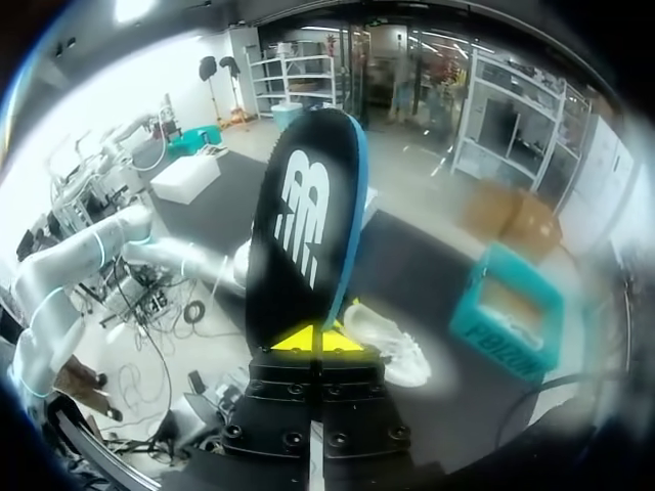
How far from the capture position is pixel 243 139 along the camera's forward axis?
139.78 inches

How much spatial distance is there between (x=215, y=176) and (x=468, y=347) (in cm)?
146.8

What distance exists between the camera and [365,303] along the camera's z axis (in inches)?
24.45

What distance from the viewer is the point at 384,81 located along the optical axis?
3967 mm

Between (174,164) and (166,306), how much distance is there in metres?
1.142

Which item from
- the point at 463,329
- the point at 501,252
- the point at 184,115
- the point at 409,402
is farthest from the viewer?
the point at 184,115

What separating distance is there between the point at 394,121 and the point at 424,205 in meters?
2.788

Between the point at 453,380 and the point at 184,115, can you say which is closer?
the point at 453,380

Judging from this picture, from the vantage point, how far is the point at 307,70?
3176mm

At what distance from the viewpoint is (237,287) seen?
0.578 metres

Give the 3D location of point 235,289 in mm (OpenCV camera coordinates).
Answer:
(-248, 122, 589)

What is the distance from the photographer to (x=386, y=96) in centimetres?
428.6

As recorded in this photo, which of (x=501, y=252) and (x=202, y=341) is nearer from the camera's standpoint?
(x=501, y=252)

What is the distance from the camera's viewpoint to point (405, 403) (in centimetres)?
42.1

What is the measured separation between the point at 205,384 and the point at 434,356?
1.362 m

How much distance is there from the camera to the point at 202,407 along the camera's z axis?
789mm

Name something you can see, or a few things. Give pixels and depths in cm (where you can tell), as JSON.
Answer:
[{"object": "shoe", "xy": [394, 349], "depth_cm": 44.6}, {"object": "insole", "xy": [302, 226]}]

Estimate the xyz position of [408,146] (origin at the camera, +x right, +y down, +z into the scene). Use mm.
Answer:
(1389, -1602, 2953)
